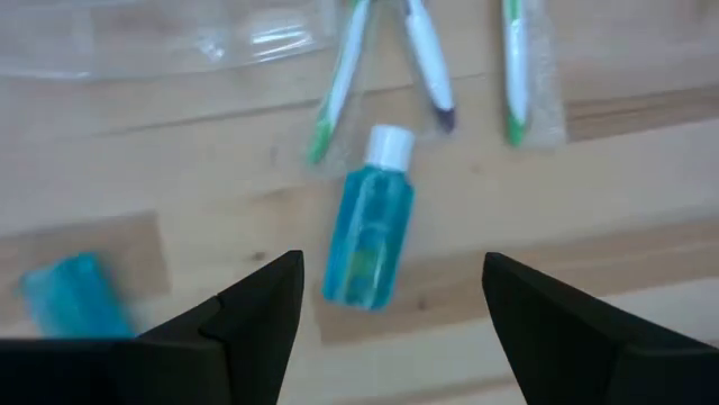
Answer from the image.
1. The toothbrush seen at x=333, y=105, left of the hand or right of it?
left
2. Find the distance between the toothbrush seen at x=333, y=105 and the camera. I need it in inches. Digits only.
7.2
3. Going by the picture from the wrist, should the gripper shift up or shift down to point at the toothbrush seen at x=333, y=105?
up
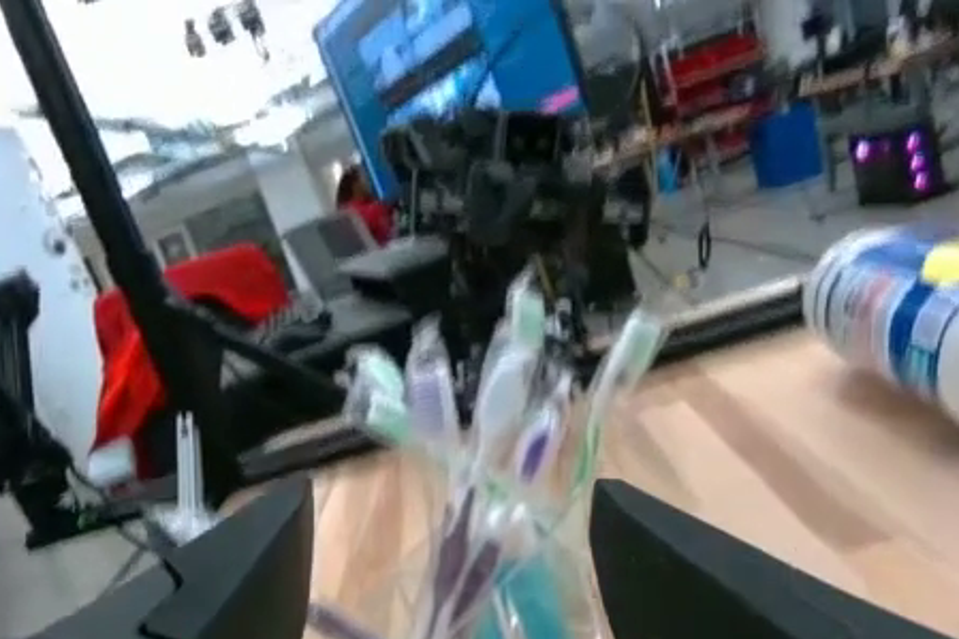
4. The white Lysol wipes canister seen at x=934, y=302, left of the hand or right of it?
right
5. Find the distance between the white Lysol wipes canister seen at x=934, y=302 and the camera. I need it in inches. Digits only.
16.2
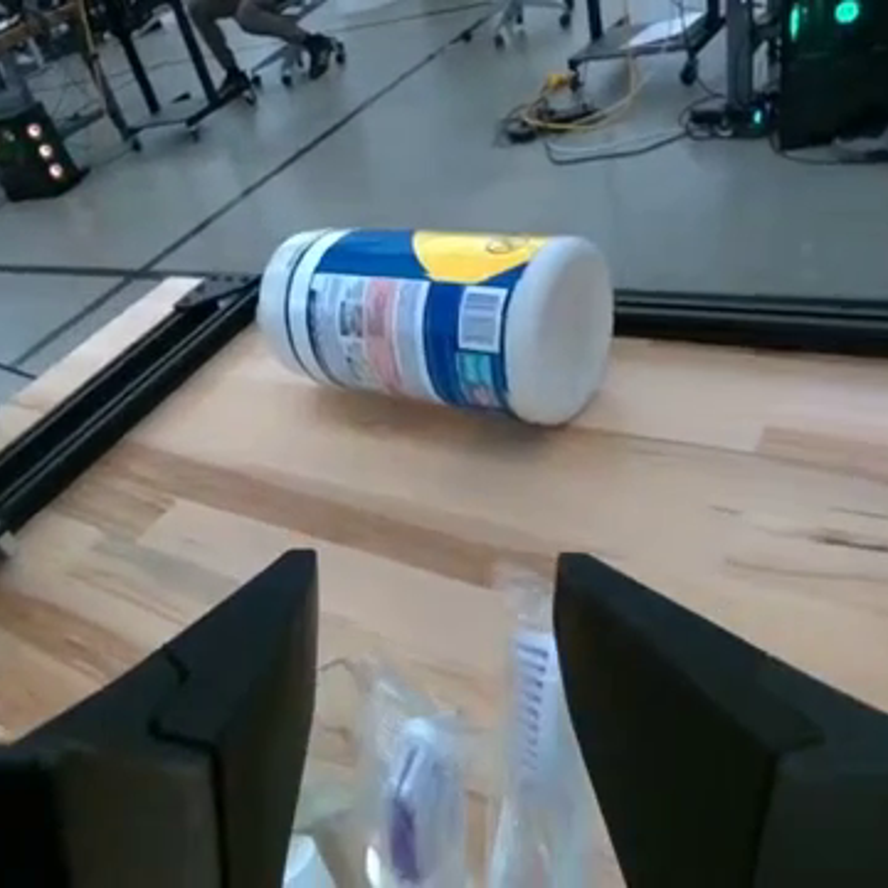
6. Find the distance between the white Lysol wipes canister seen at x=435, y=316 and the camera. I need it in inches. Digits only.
17.9
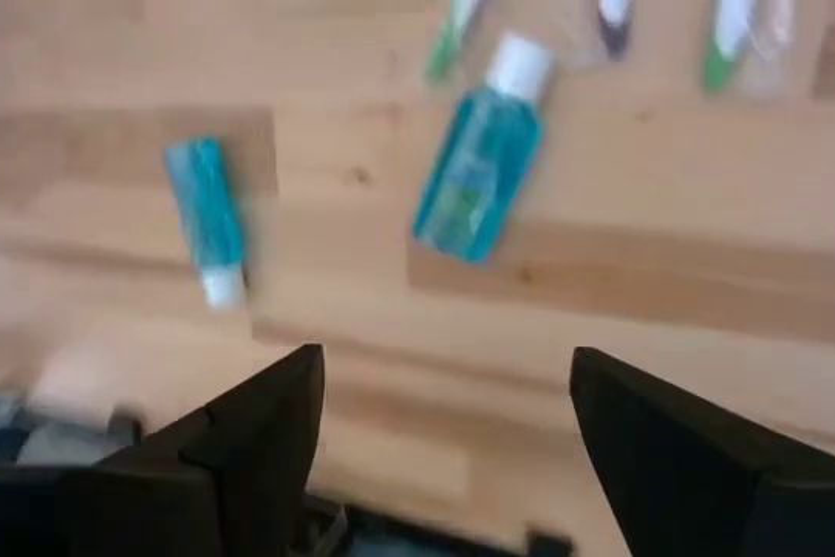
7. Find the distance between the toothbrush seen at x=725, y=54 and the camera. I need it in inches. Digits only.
6.9
